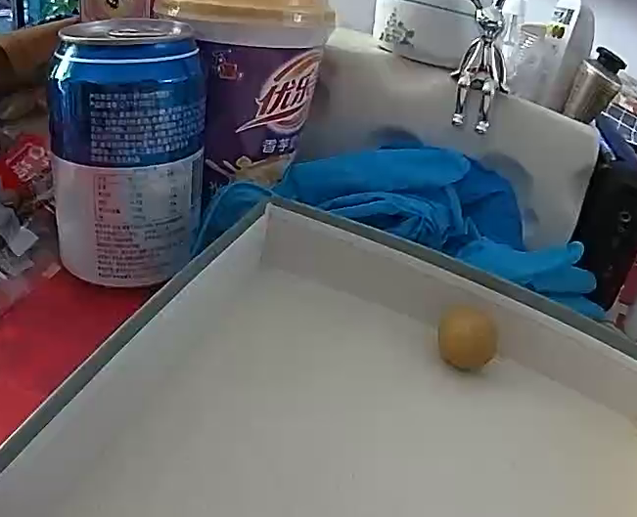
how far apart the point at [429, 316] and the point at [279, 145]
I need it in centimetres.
10.3 cm.
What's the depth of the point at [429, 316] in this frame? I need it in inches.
10.3 in.
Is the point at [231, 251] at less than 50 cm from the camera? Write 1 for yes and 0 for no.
1
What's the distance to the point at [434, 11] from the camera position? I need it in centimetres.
27.5 cm.
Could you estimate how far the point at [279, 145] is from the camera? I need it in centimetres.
28.0 cm.
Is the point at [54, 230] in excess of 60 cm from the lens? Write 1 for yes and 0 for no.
0
